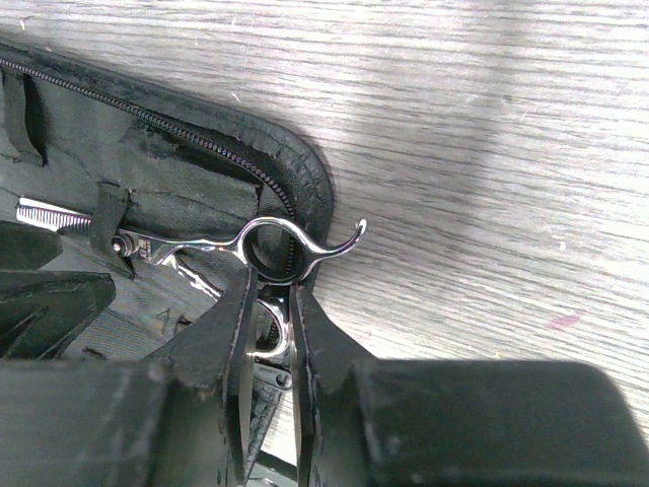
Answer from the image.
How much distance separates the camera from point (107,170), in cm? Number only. 16.1
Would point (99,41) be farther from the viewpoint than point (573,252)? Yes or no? Yes
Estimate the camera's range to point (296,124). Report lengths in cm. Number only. 13.5
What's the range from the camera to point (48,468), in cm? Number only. 2.8
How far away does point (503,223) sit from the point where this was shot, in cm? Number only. 12.5
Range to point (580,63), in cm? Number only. 10.5
